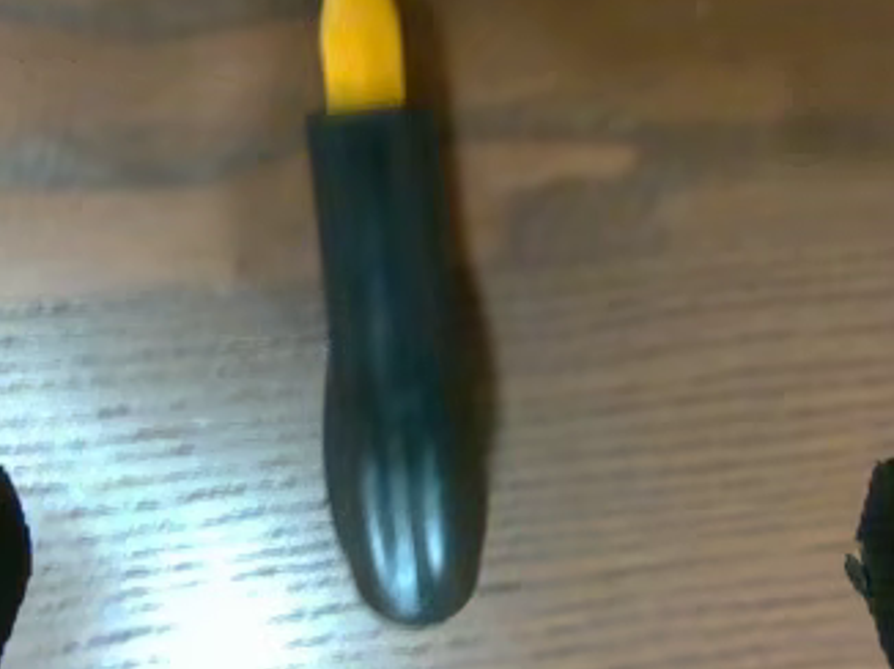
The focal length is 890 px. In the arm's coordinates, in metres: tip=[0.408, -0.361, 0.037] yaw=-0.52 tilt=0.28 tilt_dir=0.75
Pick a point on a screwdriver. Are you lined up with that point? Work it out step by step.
Screwdriver: at (399, 382)
Where the gripper would land: (406, 429)
Offset right in the picture ≈ -0.002 m
Offset up in the picture ≈ 0.007 m
Picture right, in the arm's axes = (cos(yaw), sin(yaw)) = (cos(-0.52), sin(-0.52)) = (0.868, -0.497)
Picture up, in the arm's axes = (-sin(yaw), cos(yaw)) = (0.497, 0.868)
Move = offset right * picture right + offset up * picture up = -0.002 * (0.868, -0.497) + 0.007 * (0.497, 0.868) = (0.002, 0.007) m
New position = tip + move = (0.408, -0.361) + (0.002, 0.007) = (0.410, -0.354) m
Distance to move = sqrt(0.002^2 + 0.007^2) = 0.007 m
Lined up (within 0.02 m)? 0.007 < 0.02, so yes
